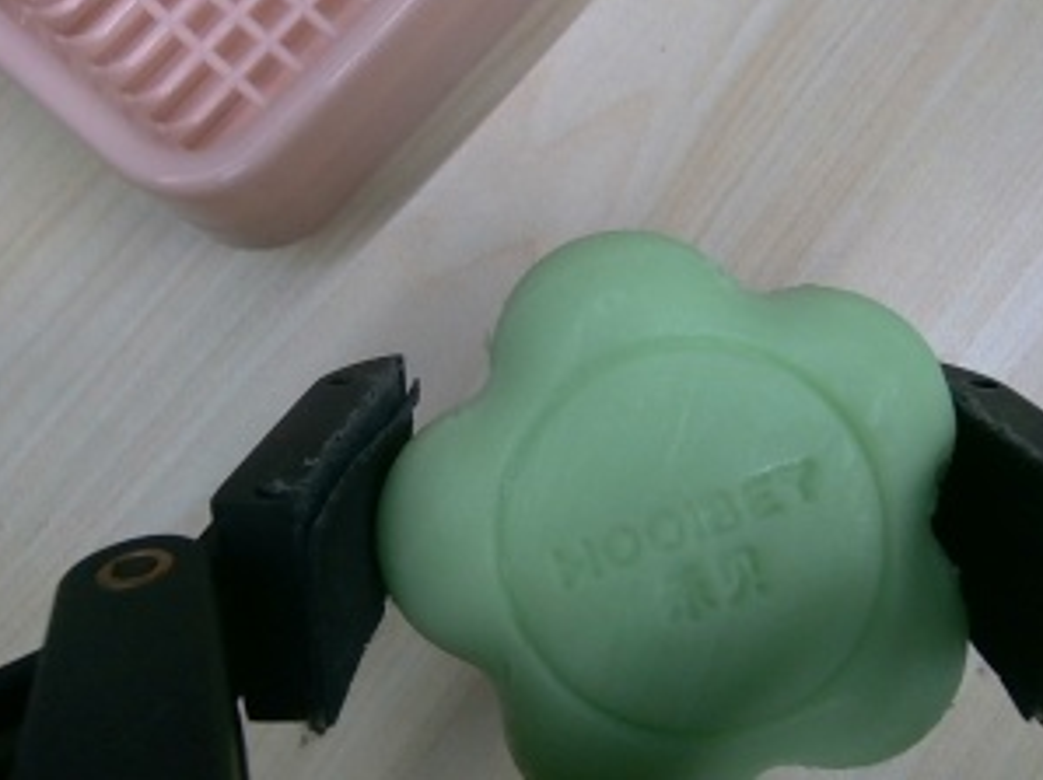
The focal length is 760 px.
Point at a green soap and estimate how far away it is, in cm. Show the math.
Location: (659, 547)
Opposite edges: (383, 505), (932, 505)
Size in pixels = 932 − 383 = 549 px
True size ≈ 5.8 cm
Distance = focal length × true size ÷ size in pixels = 760 × 5.8 ÷ 549 = 8.0 cm
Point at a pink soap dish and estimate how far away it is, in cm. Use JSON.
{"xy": [243, 61], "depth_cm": 15.1}
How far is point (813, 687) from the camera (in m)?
0.076
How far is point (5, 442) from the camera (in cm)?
15.6
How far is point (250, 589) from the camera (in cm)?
6.9
